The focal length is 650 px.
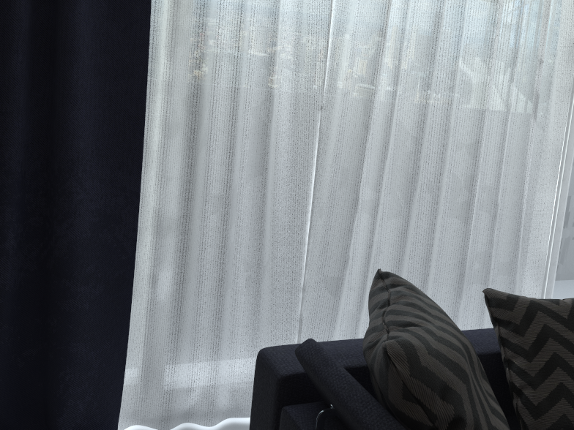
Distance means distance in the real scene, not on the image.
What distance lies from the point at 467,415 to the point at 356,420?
0.68 ft

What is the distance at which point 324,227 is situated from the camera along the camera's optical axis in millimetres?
2322

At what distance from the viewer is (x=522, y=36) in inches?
96.7

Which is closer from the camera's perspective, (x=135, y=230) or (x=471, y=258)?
(x=135, y=230)

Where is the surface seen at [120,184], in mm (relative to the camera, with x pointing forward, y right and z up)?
(1946, -495, 92)

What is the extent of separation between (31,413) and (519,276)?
1.89 meters

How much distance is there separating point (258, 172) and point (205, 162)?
0.18 meters

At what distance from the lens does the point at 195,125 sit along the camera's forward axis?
199cm

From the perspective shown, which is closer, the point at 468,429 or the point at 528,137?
the point at 468,429

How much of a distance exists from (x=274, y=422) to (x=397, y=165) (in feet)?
3.62

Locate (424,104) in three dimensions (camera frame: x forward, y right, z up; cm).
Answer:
(229, 49, 40)

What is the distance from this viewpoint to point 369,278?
8.01 feet

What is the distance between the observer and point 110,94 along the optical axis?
6.16 ft

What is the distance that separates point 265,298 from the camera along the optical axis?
2.26 metres

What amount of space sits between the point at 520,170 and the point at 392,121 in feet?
2.04

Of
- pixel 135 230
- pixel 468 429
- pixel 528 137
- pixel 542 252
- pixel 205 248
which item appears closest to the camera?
pixel 468 429

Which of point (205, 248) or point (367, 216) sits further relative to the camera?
point (367, 216)

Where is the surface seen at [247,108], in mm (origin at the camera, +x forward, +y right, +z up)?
(2117, -129, 351)

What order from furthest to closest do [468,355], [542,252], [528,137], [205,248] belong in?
[542,252], [528,137], [205,248], [468,355]

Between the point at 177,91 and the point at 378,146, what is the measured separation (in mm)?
748

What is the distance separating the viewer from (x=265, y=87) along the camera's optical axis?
6.75ft

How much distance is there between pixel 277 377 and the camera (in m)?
1.62

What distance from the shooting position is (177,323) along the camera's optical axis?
215 cm
